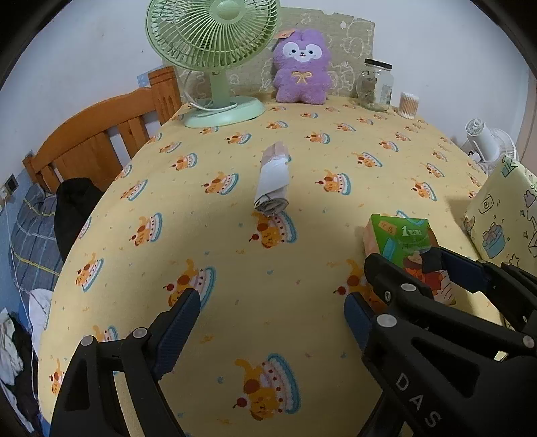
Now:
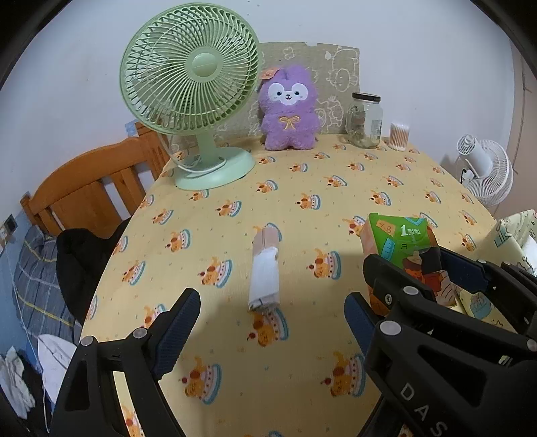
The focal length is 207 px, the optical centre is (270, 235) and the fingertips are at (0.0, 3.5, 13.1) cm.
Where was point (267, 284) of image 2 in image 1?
[276, 181]
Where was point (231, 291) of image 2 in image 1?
[236, 198]
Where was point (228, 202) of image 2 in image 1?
[238, 134]
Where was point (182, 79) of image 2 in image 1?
[205, 20]
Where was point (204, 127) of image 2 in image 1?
[221, 66]
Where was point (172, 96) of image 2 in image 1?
[194, 33]
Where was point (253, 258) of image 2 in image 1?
[261, 169]
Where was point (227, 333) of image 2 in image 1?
[227, 235]
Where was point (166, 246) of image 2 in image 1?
[171, 166]
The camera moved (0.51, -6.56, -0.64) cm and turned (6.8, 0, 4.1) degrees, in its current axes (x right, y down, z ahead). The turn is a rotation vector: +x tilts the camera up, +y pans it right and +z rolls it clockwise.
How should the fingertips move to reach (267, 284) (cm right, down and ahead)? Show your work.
Match in image 1: (276, 181)
Lens distortion: small
With the camera's turn undone = (276, 181) rotated by (-6.8, 0, -4.1) degrees = (273, 206)
Parallax in y = 206 − 284 = -78 px
Pixels from centre = 206 − 235 = -29 px
Depth = (focal length × move down − pixels from centre × move ahead) / parallax = (207 × (-6.56) − (-29) × (-0.64)) / (-78) = (-1357.92 − 18.56) / (-78) = -1376.48 / (-78) = 17.6 cm
Right of the camera = (x − centre x) × depth / focal length = (267 − 270) × 17.6 / 207 = -0.3 cm
Down from the camera = (y − centre y) × depth / focal length = (284 − 235) × 17.6 / 207 = 4.2 cm
Offset = (right, down, depth) − fingertips = (-0.3, 4.2, 17.6) − (0.0, 3.5, 13.1) = (-0.3, 0.7, 4.5) cm
Between the fingers? no
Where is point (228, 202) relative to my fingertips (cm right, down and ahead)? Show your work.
Match in image 1: (238, 134)
Lens distortion: too large to triangulate
Estimated depth ≈ 31.1 cm
Right of the camera ≈ -6.5 cm
Down from the camera ≈ -5.0 cm
Offset = (right, down, depth) − fingertips = (-6.5, -5.0, 31.1) − (0.0, 3.5, 13.1) = (-6.5, -8.5, 18.0) cm
Between the fingers? no
